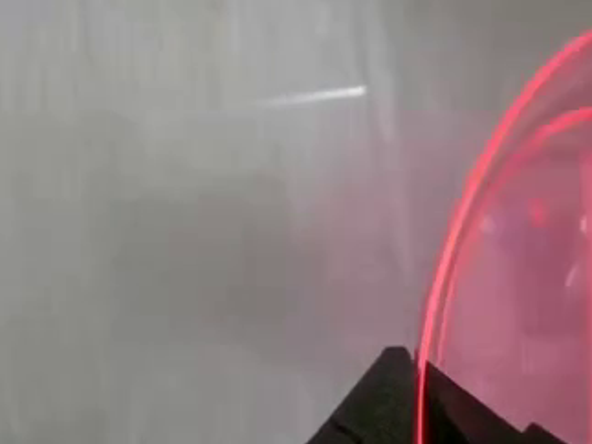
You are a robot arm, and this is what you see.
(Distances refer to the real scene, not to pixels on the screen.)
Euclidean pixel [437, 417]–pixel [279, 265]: 125 mm.
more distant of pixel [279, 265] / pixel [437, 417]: Pixel [279, 265].
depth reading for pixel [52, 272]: 198 mm.
